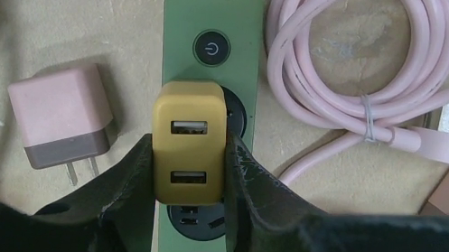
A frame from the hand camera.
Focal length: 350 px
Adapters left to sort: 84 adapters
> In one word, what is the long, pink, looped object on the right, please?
Cable
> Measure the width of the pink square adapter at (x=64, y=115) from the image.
4.1 cm
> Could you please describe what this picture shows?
A dark gripper holds a yellow adapter with two USB ports over a green power strip, with a pink plug adapter on the left and a coiled pink cable on the right.
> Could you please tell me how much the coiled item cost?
Sorry, the photo can't show that.
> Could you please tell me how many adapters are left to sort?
There are 84 adapters left to sort.
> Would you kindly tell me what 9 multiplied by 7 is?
9 multiplied by 7 is 63.
